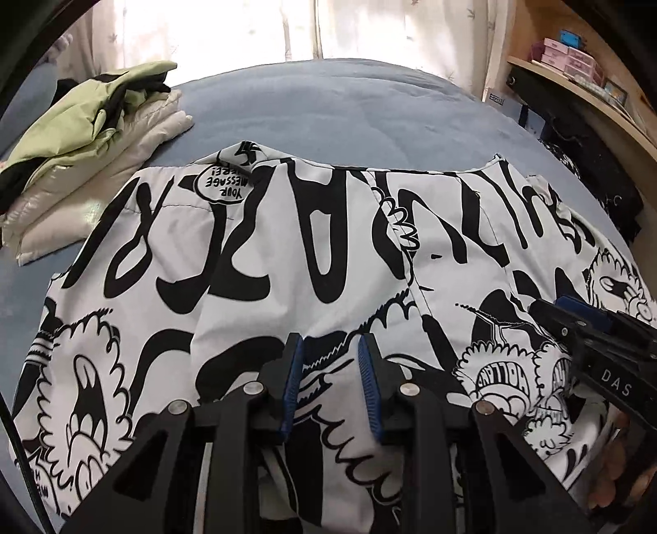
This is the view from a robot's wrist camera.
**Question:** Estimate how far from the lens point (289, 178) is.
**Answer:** Somewhere near 159 millimetres.

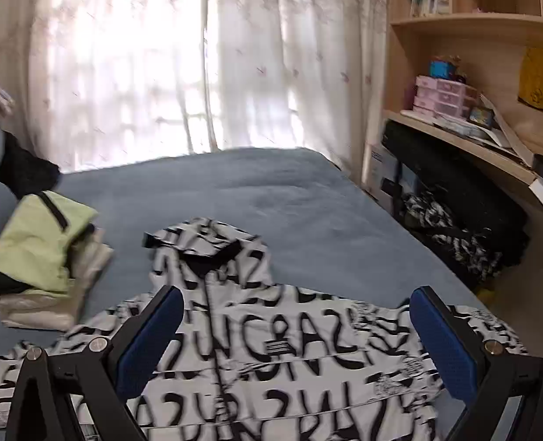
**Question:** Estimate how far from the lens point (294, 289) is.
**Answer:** Somewhere near 572 millimetres.

